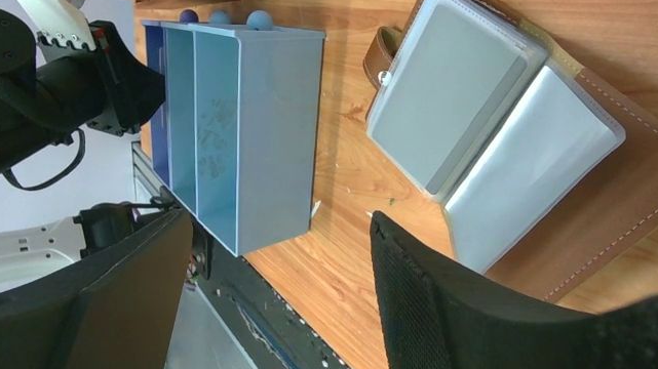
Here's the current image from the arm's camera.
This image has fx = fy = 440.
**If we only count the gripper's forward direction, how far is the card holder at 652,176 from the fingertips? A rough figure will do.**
Looks like 1 centimeter.

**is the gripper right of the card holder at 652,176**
No

